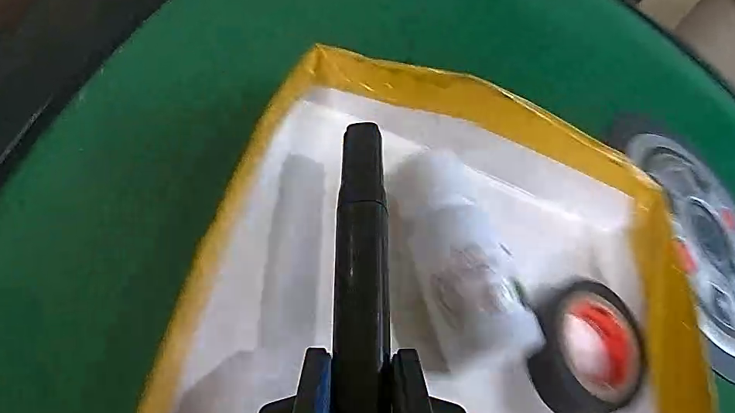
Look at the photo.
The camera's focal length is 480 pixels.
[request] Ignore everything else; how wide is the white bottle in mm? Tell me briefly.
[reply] 30 mm or so.
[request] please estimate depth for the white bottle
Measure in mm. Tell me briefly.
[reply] Around 136 mm.
